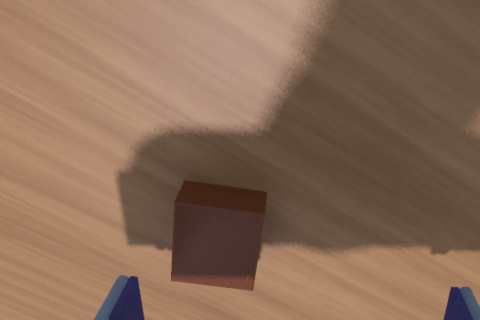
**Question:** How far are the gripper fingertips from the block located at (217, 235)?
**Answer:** 3 cm

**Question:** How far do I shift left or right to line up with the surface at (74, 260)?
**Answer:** 8 cm left

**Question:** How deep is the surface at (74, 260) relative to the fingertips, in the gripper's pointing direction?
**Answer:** 3 cm

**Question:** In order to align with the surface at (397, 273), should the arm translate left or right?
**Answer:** right

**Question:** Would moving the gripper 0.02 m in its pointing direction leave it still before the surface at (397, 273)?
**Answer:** yes

